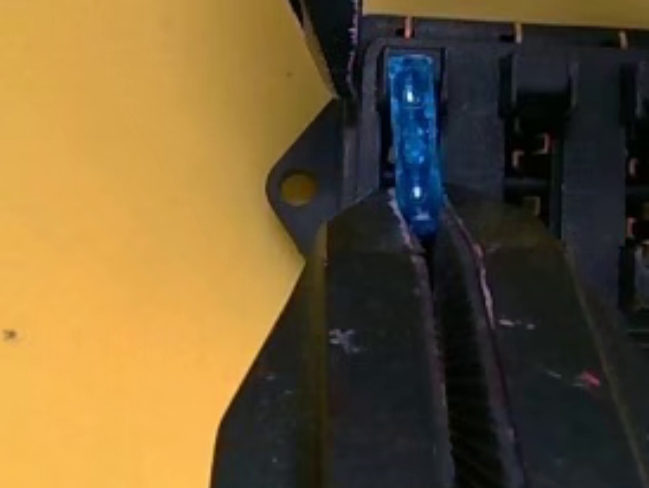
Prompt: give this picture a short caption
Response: gripper at a blue fuse in a black fuse box

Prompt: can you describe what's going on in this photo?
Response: a dark gripper is reaching in from the bottom, with its jaw tips at a translucent blue fuse. the fuse is at the left end of a black fuse holder with several slots. everything sits on a plain yellow-orange surface.

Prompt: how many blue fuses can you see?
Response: there's just one blue fuse.

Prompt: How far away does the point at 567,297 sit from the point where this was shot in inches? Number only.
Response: 2.8

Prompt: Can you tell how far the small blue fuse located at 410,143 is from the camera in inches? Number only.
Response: 3.9

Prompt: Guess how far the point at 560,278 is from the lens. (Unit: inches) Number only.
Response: 2.9

